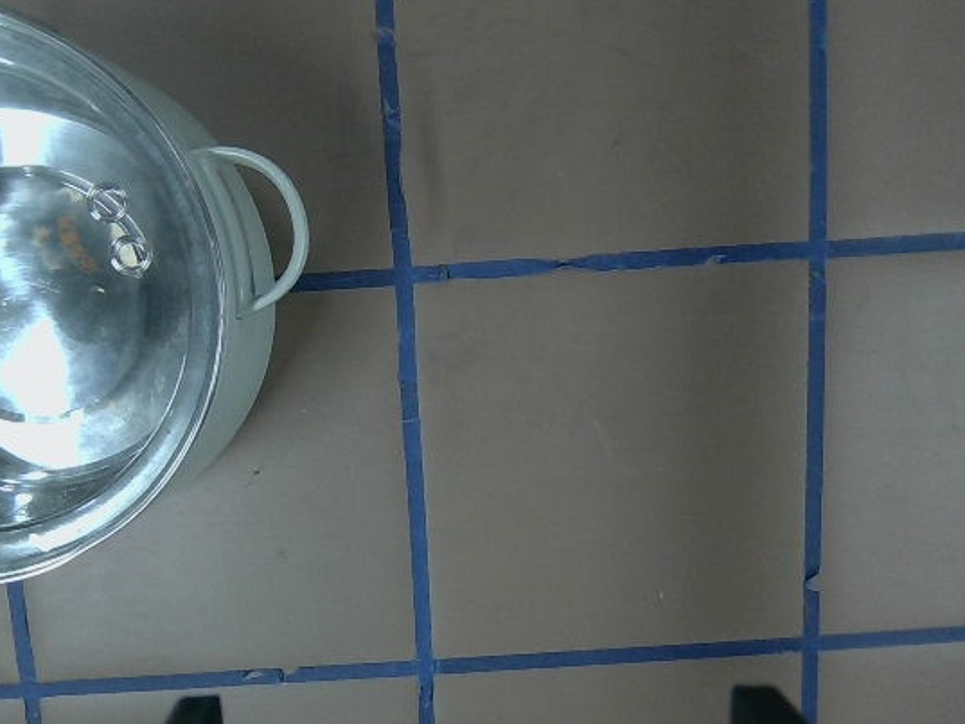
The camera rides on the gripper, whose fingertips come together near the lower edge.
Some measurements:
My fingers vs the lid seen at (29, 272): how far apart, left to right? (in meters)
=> 0.206 to the left
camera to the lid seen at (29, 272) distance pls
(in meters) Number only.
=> 0.422
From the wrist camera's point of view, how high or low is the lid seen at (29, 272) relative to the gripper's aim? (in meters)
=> 0.103 up
